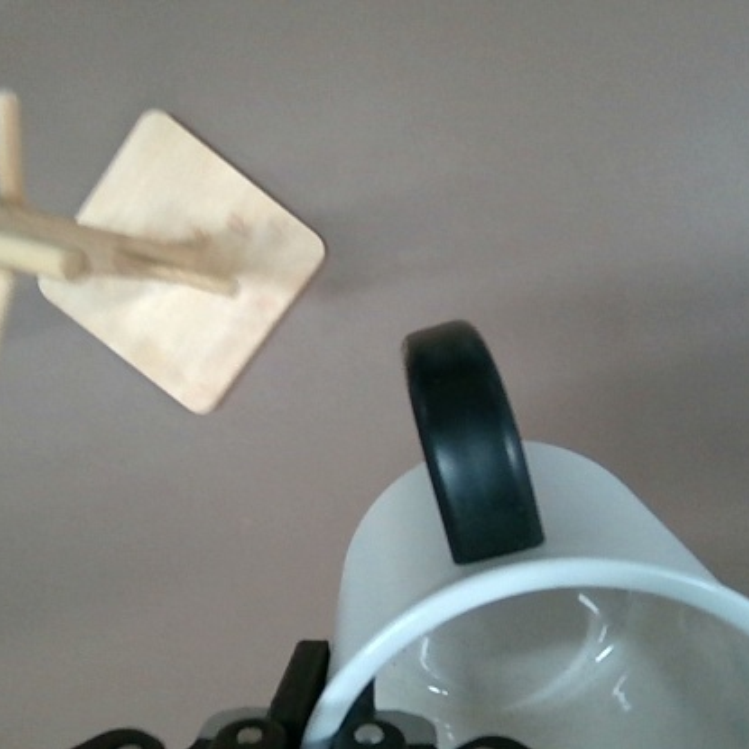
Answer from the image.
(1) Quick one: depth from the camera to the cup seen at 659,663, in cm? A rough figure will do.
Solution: 18 cm.
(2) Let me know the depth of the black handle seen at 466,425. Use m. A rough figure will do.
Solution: 0.11 m.
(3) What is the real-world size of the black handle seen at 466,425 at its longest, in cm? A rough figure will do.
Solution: 4 cm.
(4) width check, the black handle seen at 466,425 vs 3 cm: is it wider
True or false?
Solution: False.
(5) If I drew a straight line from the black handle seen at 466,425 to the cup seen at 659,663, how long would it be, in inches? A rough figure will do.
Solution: 4 in.
